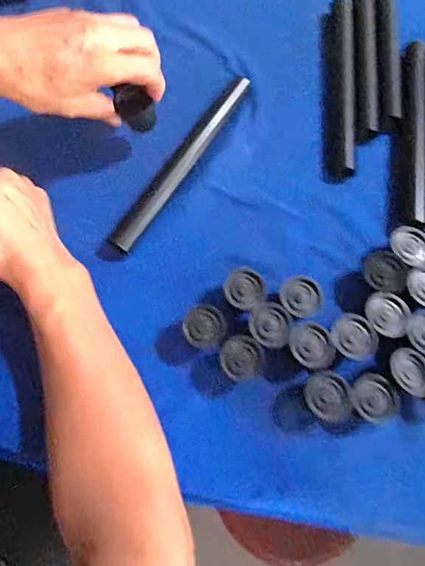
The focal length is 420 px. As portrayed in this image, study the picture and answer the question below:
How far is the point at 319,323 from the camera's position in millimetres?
355

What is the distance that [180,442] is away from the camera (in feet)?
1.191

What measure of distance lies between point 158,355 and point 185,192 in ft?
0.501

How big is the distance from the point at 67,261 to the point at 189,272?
0.354 feet

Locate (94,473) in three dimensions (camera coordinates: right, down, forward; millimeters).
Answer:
(-79, 125, 304)

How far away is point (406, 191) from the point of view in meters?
0.404

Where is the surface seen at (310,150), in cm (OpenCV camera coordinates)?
(10.4, -14.1, 43.1)

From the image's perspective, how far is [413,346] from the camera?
1.161ft

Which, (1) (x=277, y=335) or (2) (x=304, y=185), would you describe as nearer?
(1) (x=277, y=335)

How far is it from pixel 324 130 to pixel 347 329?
0.708 ft

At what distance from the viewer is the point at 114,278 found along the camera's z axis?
1.289 ft

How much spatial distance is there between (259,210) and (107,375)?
206 mm

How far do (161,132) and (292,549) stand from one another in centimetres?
68.2

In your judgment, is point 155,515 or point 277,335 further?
point 277,335

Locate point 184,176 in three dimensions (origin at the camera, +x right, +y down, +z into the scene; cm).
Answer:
(-2.7, -10.5, 40.1)

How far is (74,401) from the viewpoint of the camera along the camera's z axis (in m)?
0.317

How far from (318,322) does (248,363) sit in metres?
0.067

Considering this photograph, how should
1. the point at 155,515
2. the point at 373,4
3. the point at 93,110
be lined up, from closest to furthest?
the point at 155,515 → the point at 93,110 → the point at 373,4

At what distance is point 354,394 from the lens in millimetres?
343

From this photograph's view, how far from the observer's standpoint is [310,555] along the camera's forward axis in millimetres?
733

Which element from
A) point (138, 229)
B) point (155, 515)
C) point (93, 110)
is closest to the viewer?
point (155, 515)

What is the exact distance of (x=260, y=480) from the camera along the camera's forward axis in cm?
36.5
